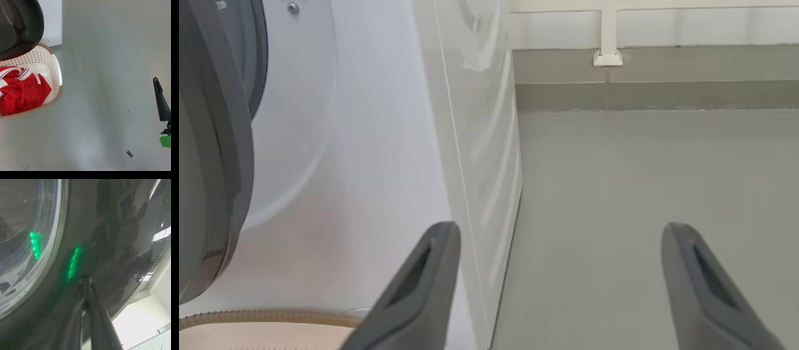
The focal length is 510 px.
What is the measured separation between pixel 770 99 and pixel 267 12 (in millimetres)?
1158

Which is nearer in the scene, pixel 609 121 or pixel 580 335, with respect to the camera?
pixel 580 335

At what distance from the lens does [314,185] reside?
499 millimetres

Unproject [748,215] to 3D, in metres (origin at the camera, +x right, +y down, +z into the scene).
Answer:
(0.463, 0.071, 0.868)

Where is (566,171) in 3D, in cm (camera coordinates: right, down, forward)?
(15.8, -0.7, 105.8)

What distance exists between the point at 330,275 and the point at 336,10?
28.5cm

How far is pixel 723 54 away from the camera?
4.424 feet

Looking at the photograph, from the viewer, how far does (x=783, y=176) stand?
959mm

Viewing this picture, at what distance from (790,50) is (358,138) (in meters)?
1.33

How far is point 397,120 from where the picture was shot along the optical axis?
0.45m

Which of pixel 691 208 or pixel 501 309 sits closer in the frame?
pixel 501 309

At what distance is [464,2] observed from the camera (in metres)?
0.55

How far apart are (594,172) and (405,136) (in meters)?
0.66

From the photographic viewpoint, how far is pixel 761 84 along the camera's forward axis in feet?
3.89

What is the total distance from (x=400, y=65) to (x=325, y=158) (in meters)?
0.12

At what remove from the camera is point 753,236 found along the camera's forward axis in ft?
2.68

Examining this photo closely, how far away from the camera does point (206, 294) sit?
60.5 cm

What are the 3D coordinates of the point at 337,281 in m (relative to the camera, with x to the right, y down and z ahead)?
(-0.164, 0.116, 0.564)

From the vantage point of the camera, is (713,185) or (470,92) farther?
(713,185)

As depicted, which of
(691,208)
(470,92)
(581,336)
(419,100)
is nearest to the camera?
(419,100)

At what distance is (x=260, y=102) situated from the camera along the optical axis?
0.49 meters

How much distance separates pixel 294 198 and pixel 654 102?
0.99 metres

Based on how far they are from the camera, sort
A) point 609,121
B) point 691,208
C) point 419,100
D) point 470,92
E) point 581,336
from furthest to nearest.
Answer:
point 609,121 → point 691,208 → point 581,336 → point 470,92 → point 419,100
